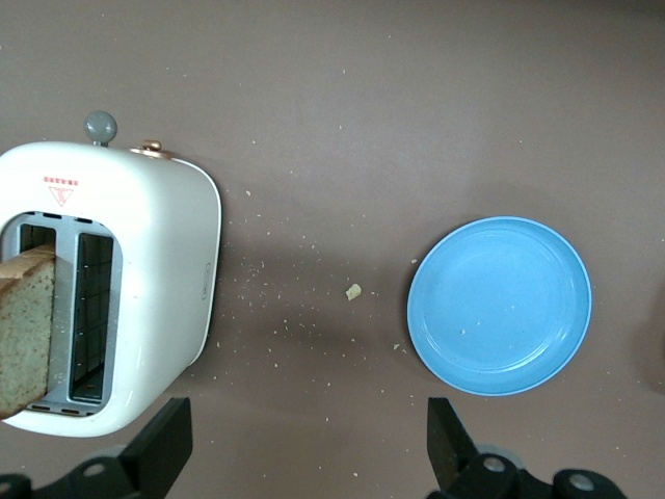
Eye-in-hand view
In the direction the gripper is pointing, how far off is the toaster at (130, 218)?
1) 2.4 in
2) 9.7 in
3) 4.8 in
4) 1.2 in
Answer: 3) 4.8 in
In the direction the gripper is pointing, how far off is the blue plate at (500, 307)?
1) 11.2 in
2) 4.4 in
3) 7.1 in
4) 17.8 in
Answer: 1) 11.2 in
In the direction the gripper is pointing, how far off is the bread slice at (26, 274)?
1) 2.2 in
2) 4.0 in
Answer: 2) 4.0 in
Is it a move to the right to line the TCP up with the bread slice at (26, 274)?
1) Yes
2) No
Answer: 2) No
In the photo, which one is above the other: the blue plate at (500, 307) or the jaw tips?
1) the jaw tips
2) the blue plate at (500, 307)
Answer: 2) the blue plate at (500, 307)
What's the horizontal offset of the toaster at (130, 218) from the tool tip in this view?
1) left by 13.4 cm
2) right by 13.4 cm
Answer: 1) left by 13.4 cm
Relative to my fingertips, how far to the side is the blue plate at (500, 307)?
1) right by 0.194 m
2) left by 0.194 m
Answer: 1) right by 0.194 m
